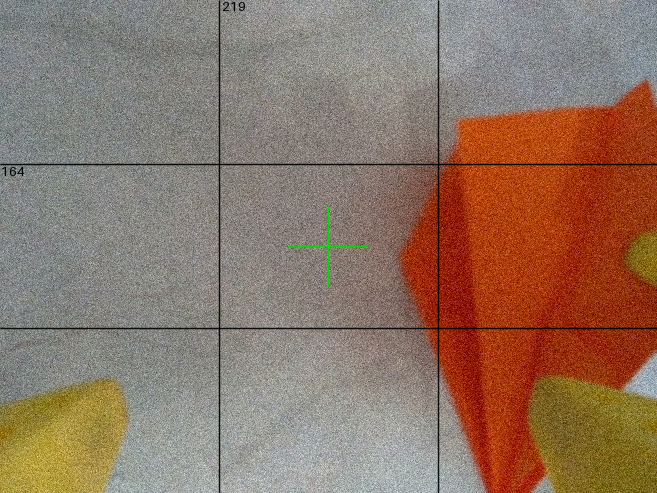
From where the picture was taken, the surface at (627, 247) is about 174 millimetres away.
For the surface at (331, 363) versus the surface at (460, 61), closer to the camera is the surface at (331, 363).
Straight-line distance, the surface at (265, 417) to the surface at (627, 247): 181 millimetres.
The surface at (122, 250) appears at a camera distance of 165 millimetres.
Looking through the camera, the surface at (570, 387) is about 81 millimetres away.
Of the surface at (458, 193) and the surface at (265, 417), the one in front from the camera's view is the surface at (265, 417).
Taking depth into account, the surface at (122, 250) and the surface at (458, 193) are 193 millimetres apart.
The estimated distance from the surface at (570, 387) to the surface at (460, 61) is 254 millimetres.
